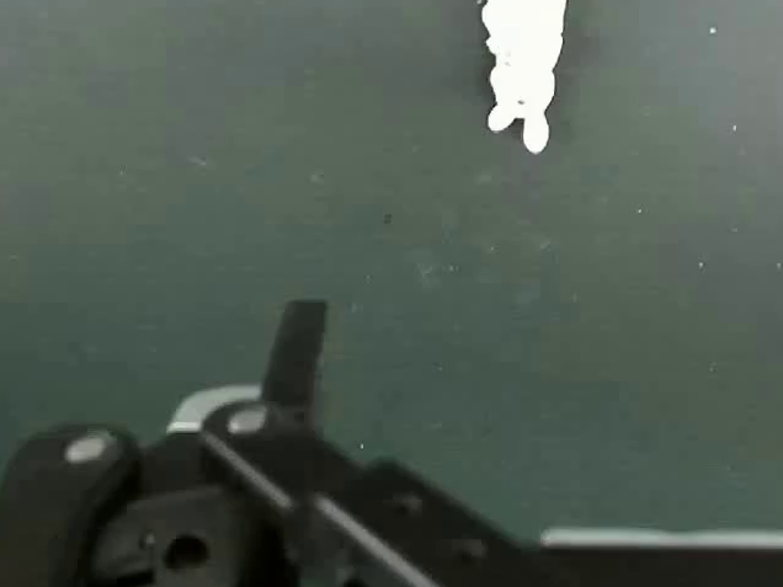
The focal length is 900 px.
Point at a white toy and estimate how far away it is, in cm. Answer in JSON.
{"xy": [526, 38], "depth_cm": 45.2}
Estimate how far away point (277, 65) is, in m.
0.504
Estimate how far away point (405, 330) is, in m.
0.609
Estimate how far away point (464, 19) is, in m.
0.478
